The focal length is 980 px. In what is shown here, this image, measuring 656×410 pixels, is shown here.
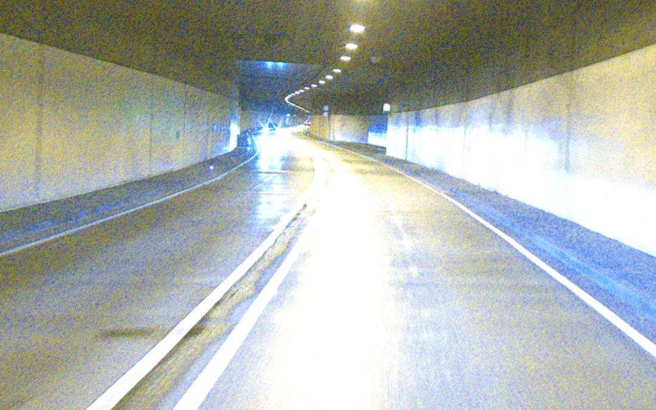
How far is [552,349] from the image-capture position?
711 centimetres

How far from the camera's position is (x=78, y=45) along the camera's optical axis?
20.0 meters

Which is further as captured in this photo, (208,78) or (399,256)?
(208,78)

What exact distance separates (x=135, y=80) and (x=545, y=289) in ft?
57.1

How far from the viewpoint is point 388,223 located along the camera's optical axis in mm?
16962

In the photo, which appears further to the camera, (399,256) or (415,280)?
(399,256)

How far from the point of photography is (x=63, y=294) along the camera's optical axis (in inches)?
391

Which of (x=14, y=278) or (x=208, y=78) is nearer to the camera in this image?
(x=14, y=278)

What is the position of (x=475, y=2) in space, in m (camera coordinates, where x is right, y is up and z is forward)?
(3.95, 5.19, 25.75)

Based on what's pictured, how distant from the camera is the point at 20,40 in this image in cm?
1668

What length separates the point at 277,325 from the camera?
8.19 metres

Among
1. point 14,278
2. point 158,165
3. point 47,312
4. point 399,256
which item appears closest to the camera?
point 47,312

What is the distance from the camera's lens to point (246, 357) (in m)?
7.11

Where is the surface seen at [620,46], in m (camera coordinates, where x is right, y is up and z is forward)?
(4.40, 2.27, 14.31)

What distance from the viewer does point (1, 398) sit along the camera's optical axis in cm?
615

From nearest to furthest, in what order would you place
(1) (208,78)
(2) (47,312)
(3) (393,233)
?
(2) (47,312) < (3) (393,233) < (1) (208,78)

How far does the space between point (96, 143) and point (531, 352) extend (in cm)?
1605

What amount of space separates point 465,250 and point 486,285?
288 centimetres

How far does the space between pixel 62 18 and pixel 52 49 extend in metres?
0.82

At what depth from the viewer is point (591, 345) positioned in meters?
7.30

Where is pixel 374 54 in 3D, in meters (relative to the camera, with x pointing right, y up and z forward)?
(2.13, 6.58, 44.40)

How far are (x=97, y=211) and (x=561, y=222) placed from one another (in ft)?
27.5

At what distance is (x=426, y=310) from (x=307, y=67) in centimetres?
5112
